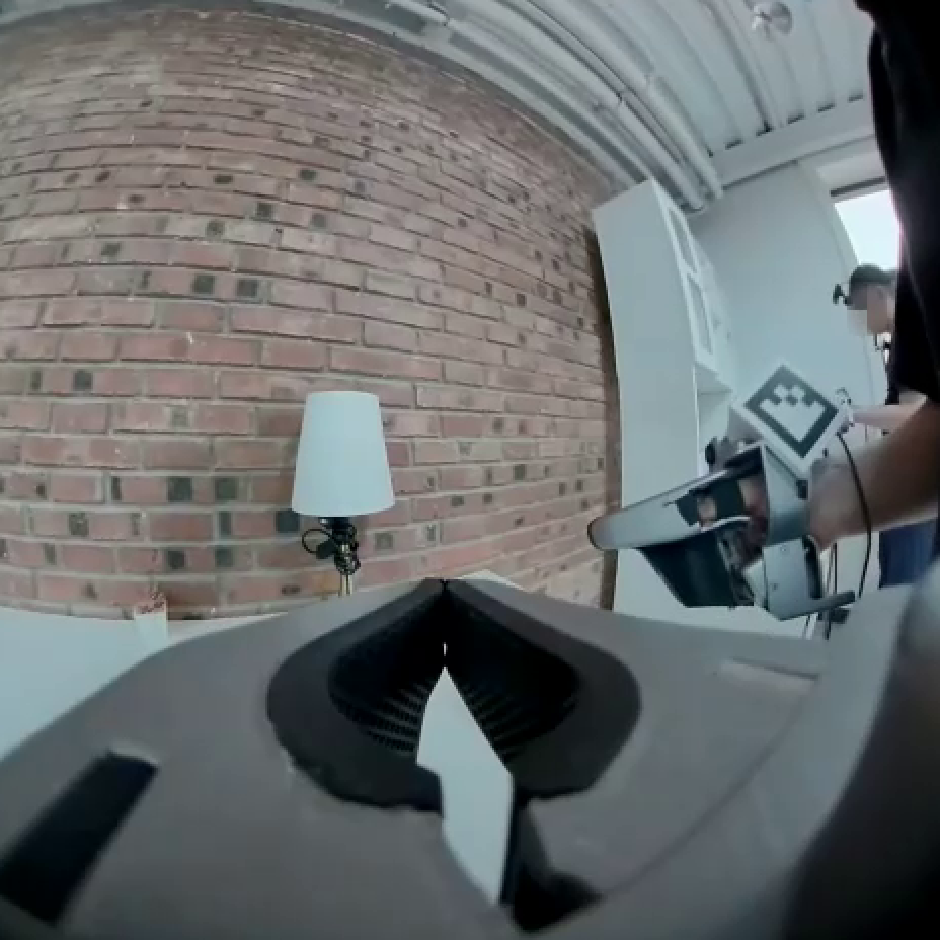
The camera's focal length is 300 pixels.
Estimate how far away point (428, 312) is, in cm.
65.3
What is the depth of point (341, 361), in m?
0.553
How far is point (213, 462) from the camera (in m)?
0.436
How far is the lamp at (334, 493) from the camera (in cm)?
42.9
